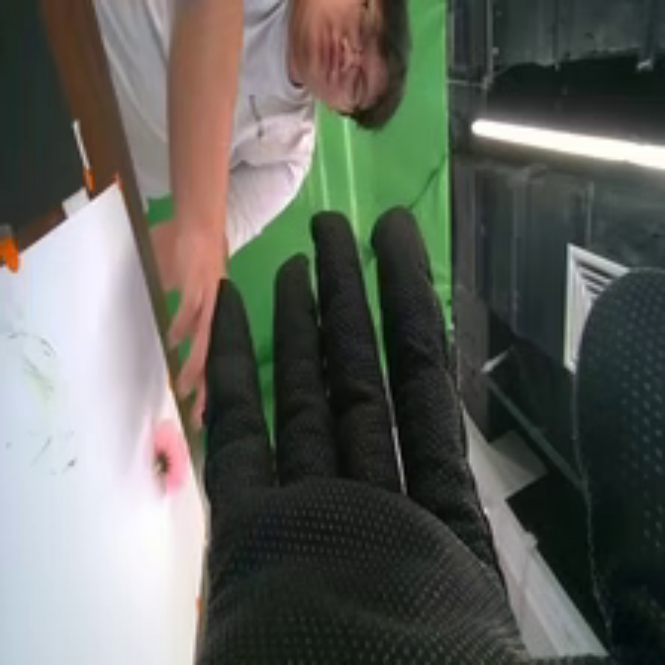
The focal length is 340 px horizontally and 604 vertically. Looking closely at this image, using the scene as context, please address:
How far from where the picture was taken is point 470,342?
3.002 m

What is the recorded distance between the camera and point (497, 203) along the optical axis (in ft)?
7.735

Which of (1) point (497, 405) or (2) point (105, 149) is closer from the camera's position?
(2) point (105, 149)

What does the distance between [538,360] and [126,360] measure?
9.083ft

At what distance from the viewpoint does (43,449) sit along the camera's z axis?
21.1 centimetres

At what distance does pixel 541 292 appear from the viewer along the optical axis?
2.146 metres

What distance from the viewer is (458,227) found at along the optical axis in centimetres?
278.1

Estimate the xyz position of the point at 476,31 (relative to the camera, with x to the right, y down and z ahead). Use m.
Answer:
(0.966, -1.153, 2.280)

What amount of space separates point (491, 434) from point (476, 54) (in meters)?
1.995

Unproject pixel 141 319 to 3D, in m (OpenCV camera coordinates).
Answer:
(-0.228, -0.007, 0.391)

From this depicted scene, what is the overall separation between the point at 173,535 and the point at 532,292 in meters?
2.373

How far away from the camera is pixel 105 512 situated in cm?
26.3

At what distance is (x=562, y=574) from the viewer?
7.966ft

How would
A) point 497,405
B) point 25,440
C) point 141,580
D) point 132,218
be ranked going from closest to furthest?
point 25,440
point 141,580
point 132,218
point 497,405

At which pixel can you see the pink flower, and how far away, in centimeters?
(167,455), 36.7 centimeters

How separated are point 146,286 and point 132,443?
0.148 meters

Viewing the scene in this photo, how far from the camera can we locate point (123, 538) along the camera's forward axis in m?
0.280

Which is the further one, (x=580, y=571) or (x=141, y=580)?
(x=580, y=571)
